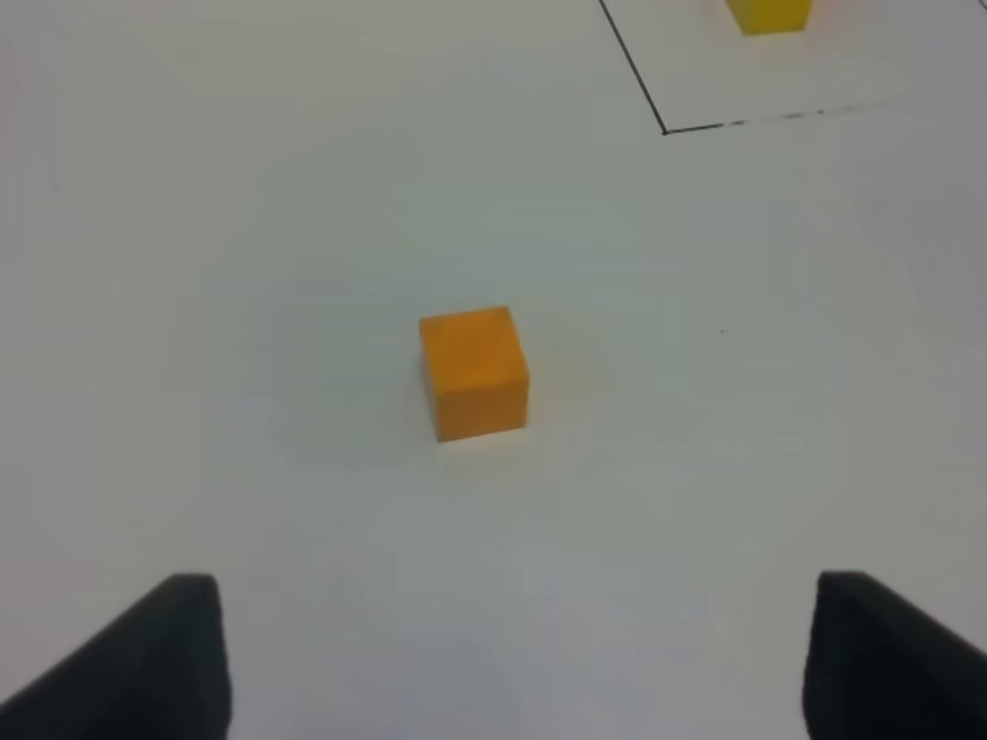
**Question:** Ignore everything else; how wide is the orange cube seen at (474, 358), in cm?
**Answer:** I'd put it at 4.0 centimetres.

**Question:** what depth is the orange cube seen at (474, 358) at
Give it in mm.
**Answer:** The camera is 387 millimetres from the orange cube seen at (474, 358).

